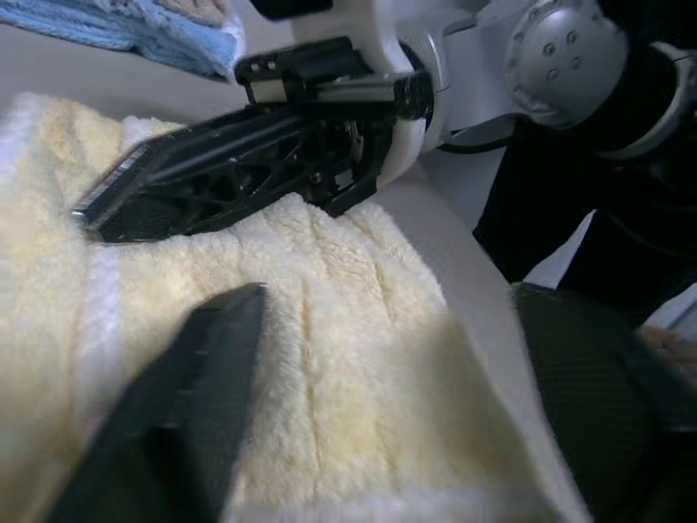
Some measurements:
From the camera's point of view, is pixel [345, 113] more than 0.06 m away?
Yep.
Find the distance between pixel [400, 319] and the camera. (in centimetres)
11.5 cm.
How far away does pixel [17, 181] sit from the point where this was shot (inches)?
3.8 in.
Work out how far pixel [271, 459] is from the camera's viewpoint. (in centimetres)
7.8 cm.
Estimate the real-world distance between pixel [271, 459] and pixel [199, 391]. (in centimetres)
2.3 cm.
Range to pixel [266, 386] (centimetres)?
8.5 cm.
